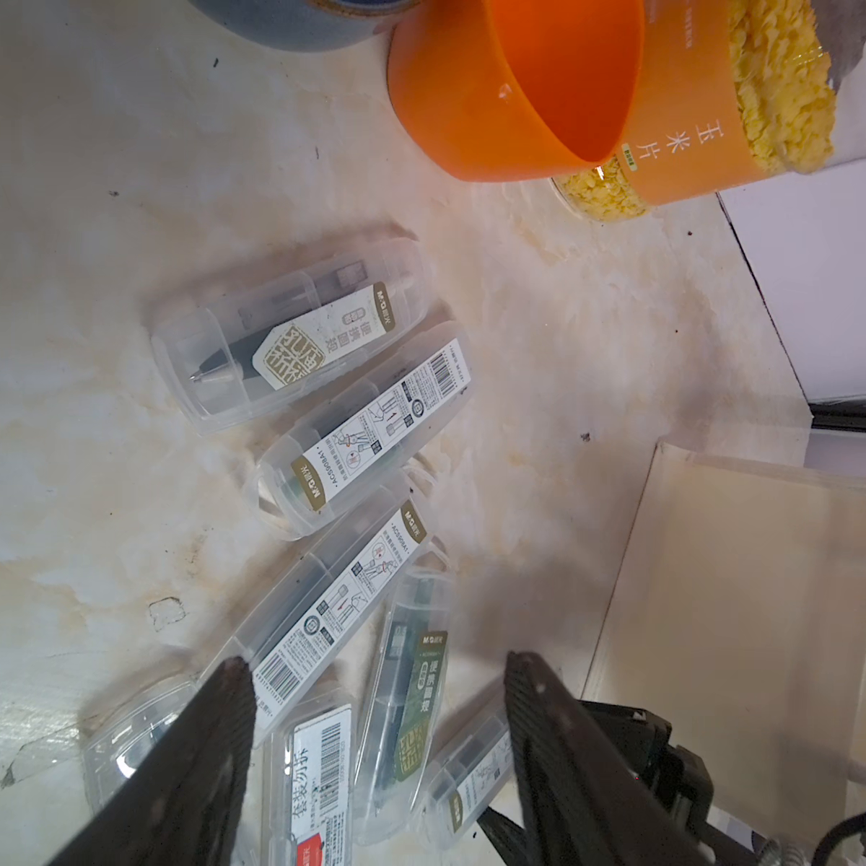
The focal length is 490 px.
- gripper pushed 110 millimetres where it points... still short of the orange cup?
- yes
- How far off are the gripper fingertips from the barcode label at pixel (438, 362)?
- 173 millimetres
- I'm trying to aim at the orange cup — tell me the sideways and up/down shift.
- right by 51 millimetres, up by 112 millimetres
